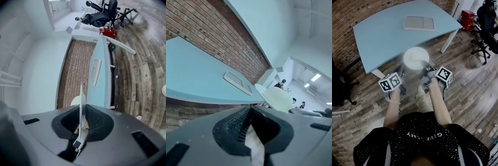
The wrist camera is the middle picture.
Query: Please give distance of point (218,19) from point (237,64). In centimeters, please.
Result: ~81.7 cm.
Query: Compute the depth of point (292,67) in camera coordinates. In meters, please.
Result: ~3.460 m.
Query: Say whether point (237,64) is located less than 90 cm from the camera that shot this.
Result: No.
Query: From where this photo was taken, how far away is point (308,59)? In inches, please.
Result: ~58.8 in.
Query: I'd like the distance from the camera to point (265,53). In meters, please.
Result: ~1.340 m.
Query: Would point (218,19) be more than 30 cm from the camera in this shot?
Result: Yes.
